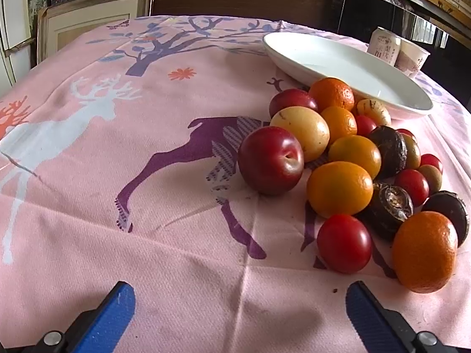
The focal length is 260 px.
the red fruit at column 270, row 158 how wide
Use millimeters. 39 mm
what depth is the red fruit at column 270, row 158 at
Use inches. 5.5 in
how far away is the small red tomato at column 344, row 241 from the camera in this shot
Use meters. 0.122 m
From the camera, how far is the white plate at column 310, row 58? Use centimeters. 34.1 cm
